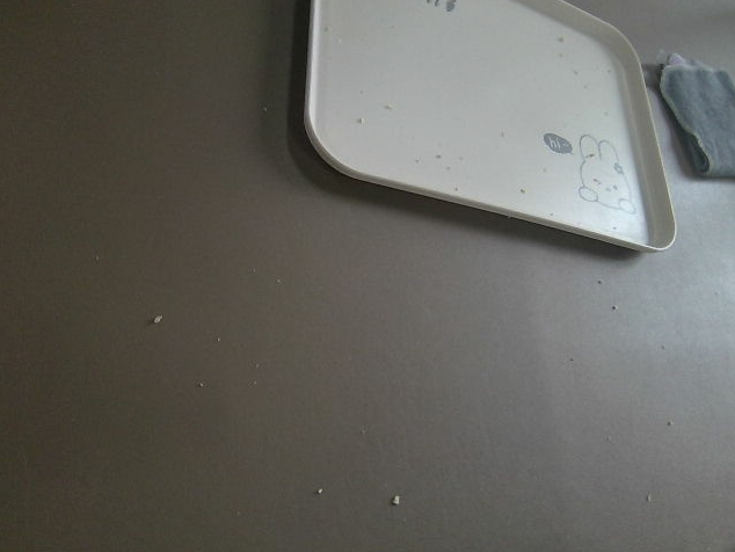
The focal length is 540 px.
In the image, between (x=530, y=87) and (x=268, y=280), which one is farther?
(x=530, y=87)

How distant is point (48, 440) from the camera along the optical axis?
0.211 m

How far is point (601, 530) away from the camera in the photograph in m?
0.314

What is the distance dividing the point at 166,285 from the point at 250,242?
1.85 inches

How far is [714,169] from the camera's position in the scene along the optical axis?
0.481 m

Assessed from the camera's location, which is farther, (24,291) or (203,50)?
(203,50)

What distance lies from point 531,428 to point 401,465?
0.294 ft

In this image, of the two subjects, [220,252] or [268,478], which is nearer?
[268,478]

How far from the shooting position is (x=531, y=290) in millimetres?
349

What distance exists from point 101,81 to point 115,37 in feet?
0.094

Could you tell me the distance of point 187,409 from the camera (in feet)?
0.775

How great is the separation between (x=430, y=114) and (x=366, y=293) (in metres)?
0.139

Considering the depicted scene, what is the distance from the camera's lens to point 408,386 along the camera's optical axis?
0.944 ft

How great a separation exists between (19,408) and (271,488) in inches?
4.23

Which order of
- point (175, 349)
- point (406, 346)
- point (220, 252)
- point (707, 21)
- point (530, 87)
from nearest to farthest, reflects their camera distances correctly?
point (175, 349)
point (220, 252)
point (406, 346)
point (530, 87)
point (707, 21)

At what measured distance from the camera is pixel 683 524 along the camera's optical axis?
0.344 meters

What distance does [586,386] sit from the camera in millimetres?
344

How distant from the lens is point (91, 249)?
0.240 meters

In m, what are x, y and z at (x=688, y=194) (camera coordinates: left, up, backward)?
(-0.279, 0.071, -0.468)

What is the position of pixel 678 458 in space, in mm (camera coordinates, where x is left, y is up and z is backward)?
(-210, -123, -361)

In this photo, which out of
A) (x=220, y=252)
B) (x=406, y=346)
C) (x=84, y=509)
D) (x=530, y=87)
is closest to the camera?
(x=84, y=509)

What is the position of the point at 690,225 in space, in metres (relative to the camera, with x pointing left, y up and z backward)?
(-0.272, 0.043, -0.453)

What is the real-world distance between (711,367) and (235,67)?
39.6 centimetres
